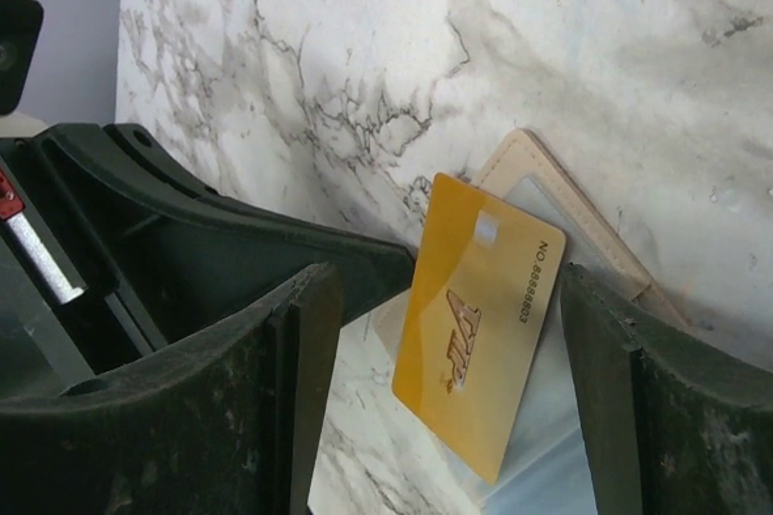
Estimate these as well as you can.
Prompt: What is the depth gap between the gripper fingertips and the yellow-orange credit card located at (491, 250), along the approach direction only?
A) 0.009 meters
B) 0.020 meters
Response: B

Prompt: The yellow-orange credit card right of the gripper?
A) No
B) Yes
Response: B

